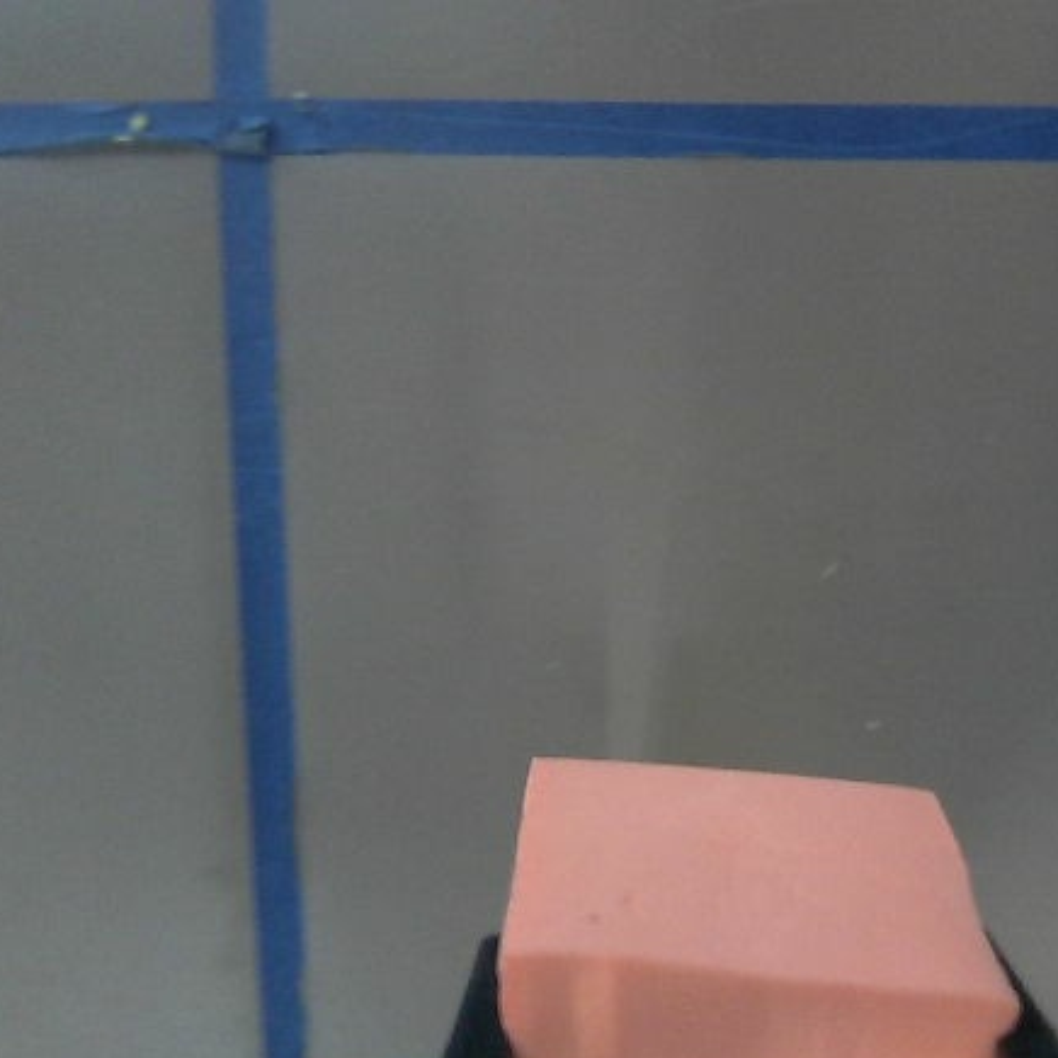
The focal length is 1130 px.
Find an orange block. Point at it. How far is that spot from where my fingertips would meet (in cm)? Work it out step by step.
Where the fingertips would meet: pixel (731, 992), depth ≈ 16.0 cm
Orange block: pixel (748, 971), depth ≈ 12.9 cm
Forward = object depth - fingertip depth = 12.9 - 16.0 = -3.1 cm
Right of the fingertips ≈ 0.0 cm
Down from the fingertips ≈ -1.4 cm
Total distance = √(forward² + right² + down²) = √((-3.1)² + 0.0² + (-1.4)²) = 3.4 cm
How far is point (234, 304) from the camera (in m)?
0.216
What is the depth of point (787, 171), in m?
0.212
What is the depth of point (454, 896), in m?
0.232
